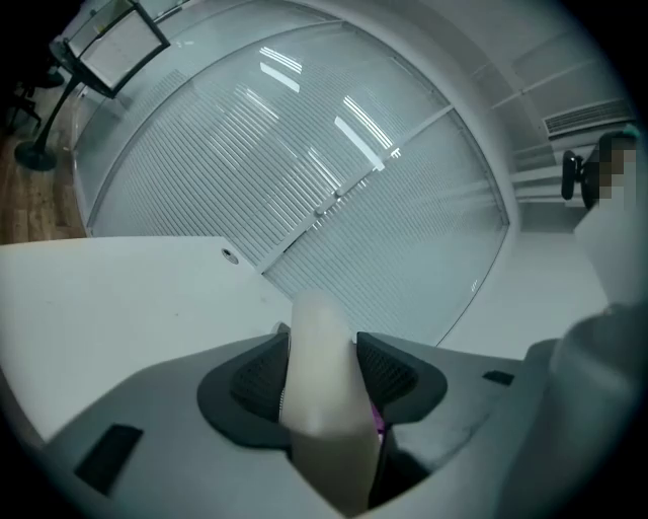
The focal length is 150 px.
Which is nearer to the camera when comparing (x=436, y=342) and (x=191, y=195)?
(x=191, y=195)

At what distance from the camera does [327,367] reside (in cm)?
8.1

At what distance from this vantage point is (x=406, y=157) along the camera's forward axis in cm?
61.7

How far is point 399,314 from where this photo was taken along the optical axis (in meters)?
0.712

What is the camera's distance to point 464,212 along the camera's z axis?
0.723m

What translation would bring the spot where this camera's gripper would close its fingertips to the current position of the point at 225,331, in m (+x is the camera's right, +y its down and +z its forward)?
(-0.170, 0.068, 0.103)

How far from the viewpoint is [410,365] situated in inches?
2.16

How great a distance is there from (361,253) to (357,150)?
17.64 inches

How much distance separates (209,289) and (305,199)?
0.447 m

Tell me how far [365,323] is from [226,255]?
0.644 m

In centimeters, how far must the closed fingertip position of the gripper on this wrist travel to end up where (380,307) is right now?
65.7

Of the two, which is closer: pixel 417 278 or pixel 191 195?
pixel 191 195

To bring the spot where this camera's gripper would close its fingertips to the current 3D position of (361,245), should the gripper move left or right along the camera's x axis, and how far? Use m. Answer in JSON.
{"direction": "right", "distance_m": 0.152}

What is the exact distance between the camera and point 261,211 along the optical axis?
540 mm

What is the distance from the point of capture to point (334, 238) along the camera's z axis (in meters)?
0.609

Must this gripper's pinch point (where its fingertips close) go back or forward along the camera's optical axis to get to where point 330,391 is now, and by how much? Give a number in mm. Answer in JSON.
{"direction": "back", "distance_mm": 41}

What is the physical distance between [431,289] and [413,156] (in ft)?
2.314

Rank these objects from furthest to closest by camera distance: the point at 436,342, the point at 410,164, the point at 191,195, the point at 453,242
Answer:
the point at 436,342
the point at 453,242
the point at 410,164
the point at 191,195

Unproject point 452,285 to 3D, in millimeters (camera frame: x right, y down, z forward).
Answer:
(771, 164, 758)

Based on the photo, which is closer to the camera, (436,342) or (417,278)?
(417,278)

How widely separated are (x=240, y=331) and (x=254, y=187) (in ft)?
1.656

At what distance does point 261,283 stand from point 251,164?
1.491ft

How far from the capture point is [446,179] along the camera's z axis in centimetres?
67.6

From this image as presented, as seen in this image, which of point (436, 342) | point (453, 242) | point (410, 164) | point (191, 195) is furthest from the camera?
point (436, 342)

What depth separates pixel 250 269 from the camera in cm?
51.7

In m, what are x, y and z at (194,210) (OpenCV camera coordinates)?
(-0.512, -0.190, 0.490)

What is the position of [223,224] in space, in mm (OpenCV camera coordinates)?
(-384, -129, 519)
